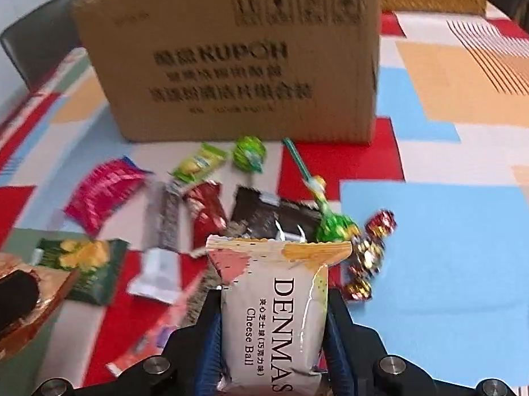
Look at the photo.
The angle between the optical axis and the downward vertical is 43°.
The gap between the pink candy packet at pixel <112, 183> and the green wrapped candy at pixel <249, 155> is 70 millimetres.
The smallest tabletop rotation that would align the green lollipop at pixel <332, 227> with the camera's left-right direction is 72°.
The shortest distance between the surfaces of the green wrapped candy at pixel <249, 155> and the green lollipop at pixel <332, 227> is 19 millimetres.
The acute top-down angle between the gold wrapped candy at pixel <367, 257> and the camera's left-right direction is 61°.
